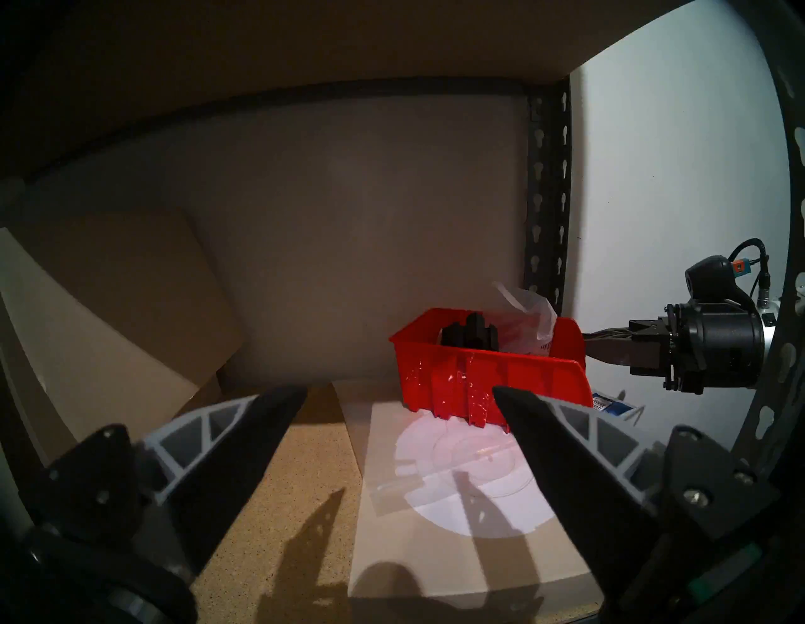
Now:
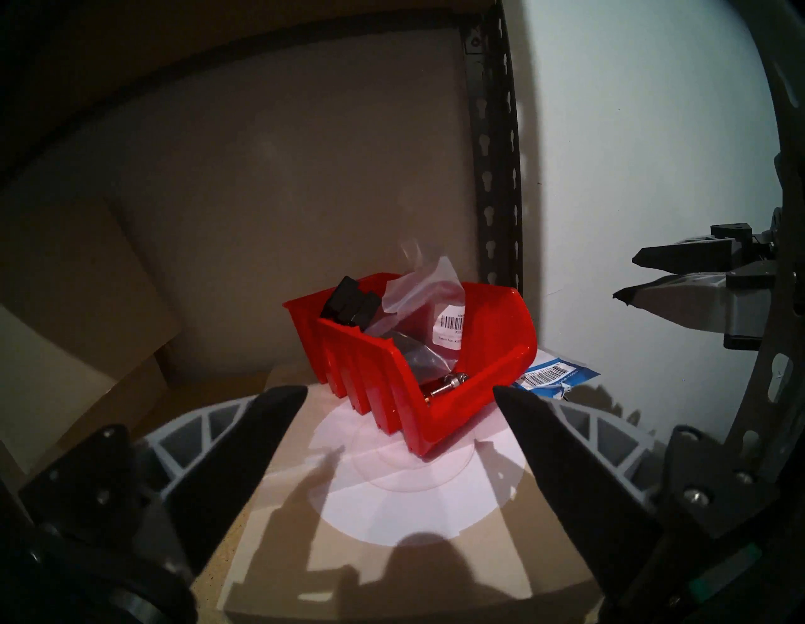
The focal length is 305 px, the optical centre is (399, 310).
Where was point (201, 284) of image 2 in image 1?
[269, 300]
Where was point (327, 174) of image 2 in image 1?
[398, 215]
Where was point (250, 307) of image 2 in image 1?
[312, 325]
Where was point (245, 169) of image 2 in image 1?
[324, 203]
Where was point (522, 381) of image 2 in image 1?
hidden
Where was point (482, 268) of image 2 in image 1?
hidden
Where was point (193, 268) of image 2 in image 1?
[263, 286]
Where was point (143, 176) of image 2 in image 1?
[223, 196]
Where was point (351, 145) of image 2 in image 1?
[422, 193]
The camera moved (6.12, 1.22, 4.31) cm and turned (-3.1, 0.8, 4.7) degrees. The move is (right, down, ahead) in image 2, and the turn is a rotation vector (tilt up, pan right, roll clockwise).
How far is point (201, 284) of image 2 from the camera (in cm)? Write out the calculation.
Same point in image 1: (269, 300)
Lens distortion: too large to triangulate
Depth by eye ≈ 35.3 cm
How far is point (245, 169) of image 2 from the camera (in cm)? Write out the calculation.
Same point in image 1: (324, 203)
Lens distortion: too large to triangulate
Depth by eye ≈ 31.1 cm
